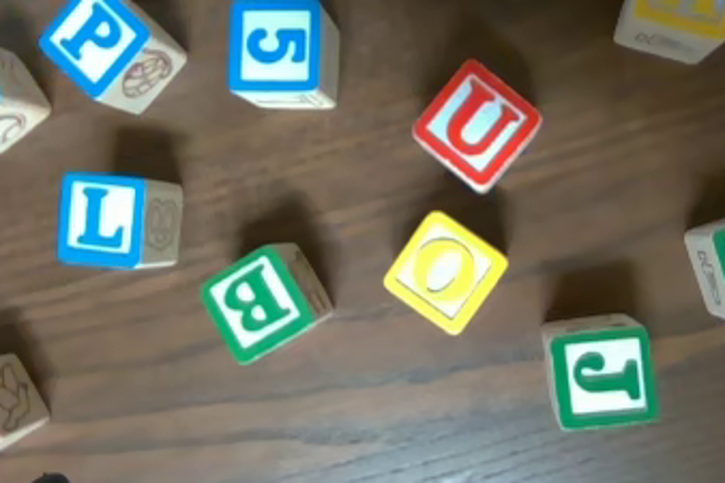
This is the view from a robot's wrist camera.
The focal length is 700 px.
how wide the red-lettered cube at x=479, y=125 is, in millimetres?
Around 30 mm across.

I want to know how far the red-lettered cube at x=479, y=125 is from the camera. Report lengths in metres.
I'd say 0.218 m.

